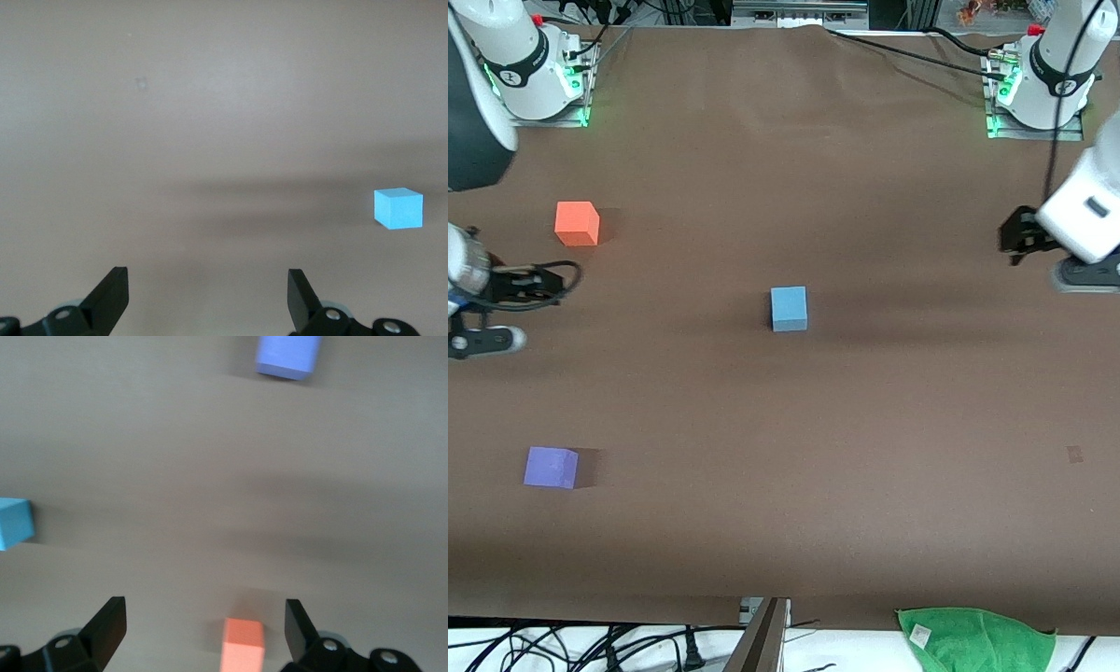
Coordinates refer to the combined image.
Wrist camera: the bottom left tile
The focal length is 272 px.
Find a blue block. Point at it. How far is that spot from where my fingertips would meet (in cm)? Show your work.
Where the fingertips would meet: pixel (207, 603), depth ~ 16.4 cm
Blue block: pixel (14, 522), depth ~ 40.7 cm
Ahead = object depth - fingertip depth = 40.7 - 16.4 = 24.3 cm
Right of the fingertips ~ -30.9 cm
Down from the fingertips ~ -3.3 cm
Total distance = sqrt(ahead**2 + right**2 + down**2) = sqrt(24.3**2 + (-30.9)**2 + (-3.3)**2) = 39.4 cm
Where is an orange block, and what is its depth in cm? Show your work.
Pixel: (242, 644)
Opposite edges: (222, 644), (264, 648)
Size in the image = sqrt((264 - 222)**2 + (648 - 644)**2) = 42 px
Real size ~ 6.4 cm
Depth = focal length * real size / size in the image = 272 * 6.4 / 42 = 41.4 cm
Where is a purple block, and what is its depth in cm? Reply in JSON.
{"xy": [288, 355], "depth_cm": 29.6}
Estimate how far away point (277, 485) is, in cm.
40.3
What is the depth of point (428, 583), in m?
0.440
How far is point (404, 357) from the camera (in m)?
0.345
